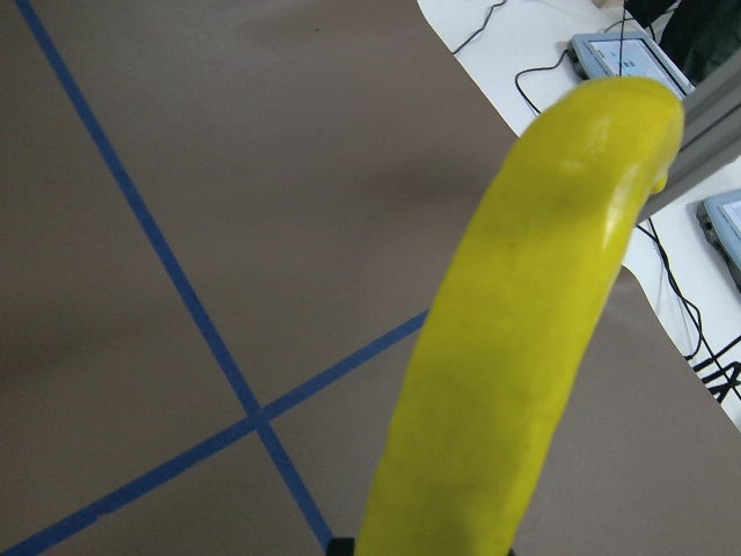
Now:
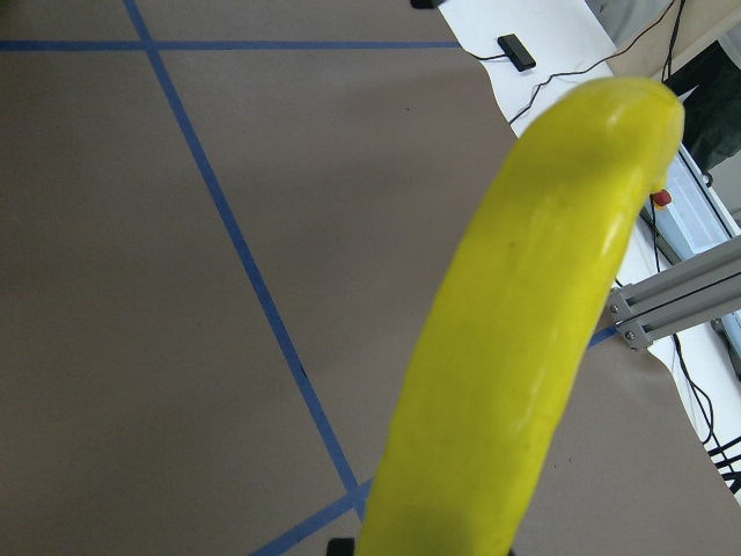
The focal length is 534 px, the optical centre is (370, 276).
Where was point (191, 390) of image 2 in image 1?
[60, 321]
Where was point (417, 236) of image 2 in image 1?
[328, 155]
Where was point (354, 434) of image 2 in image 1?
[252, 356]
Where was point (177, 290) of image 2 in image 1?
[44, 223]
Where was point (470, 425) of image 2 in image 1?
moved
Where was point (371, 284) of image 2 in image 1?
[273, 206]
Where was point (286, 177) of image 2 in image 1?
[173, 105]
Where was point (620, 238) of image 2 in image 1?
moved
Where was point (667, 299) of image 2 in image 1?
hidden
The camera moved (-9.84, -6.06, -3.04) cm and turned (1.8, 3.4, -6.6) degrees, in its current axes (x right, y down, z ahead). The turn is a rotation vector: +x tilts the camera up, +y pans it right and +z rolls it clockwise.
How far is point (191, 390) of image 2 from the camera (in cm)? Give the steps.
Same point in image 1: (60, 321)
Lens distortion: small
Corrected for the turn = (60, 321) rotated by (-1.8, -3.4, 6.6) degrees = (11, 301)
Shift in x = 11 - 191 = -180 px
Pixels from centre = 11 - 370 = -359 px
Depth = (focal length * move right - pixels from centre * move ahead) / shift = (534 * (-9.84) - (-359) * (-3.04)) / (-180) = (-5254.56 - 1091.36) / (-180) = -6345.92 / (-180) = 35.3 cm
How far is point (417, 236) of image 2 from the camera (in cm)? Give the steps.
Same point in image 1: (328, 155)
Lens distortion: small
Corrected for the turn = (328, 155) rotated by (-1.8, -3.4, 6.6) degrees = (310, 166)
Shift in x = 310 - 417 = -107 px
Pixels from centre = 310 - 370 = -60 px
Depth = (focal length * move right - pixels from centre * move ahead) / shift = (534 * (-9.84) - (-60) * (-3.04)) / (-107) = (-5254.56 - 182.4) / (-107) = -5436.96 / (-107) = 50.8 cm
